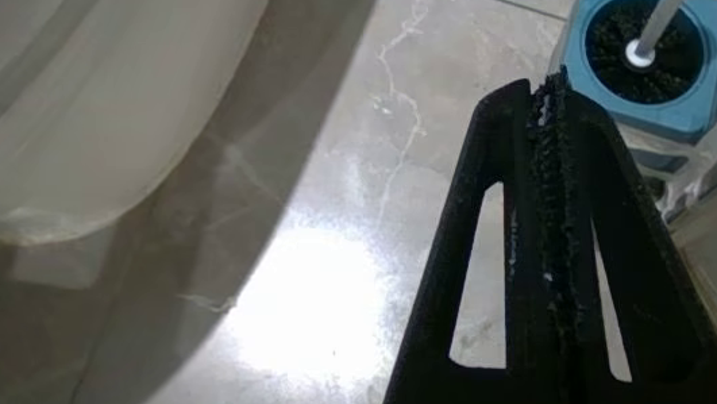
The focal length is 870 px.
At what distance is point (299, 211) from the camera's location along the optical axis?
2.288 feet

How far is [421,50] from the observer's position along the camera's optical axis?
0.726m

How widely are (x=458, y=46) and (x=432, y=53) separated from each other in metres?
0.023

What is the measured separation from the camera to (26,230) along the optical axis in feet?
2.153

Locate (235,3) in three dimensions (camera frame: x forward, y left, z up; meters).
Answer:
(0.689, 0.095, 0.156)

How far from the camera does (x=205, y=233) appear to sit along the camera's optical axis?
0.694 metres

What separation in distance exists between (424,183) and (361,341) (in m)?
0.133

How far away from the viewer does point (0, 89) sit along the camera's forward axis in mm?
361

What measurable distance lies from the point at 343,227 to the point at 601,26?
25.7 centimetres

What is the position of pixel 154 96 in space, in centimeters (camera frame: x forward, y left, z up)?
(64.2, 14.4, 7.7)

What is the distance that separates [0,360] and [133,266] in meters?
0.112

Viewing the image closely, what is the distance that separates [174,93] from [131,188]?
7.9cm

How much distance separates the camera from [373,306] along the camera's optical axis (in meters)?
0.682

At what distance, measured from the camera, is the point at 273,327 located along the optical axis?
0.679 m

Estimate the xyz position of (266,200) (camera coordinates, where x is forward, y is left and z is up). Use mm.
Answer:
(700, 71, 3)

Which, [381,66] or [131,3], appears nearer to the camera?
[131,3]

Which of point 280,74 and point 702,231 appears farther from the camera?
point 280,74

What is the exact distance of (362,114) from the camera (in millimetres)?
714

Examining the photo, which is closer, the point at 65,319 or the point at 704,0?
the point at 704,0

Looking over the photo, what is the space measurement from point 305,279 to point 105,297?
149 millimetres

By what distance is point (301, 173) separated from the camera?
70.4 cm
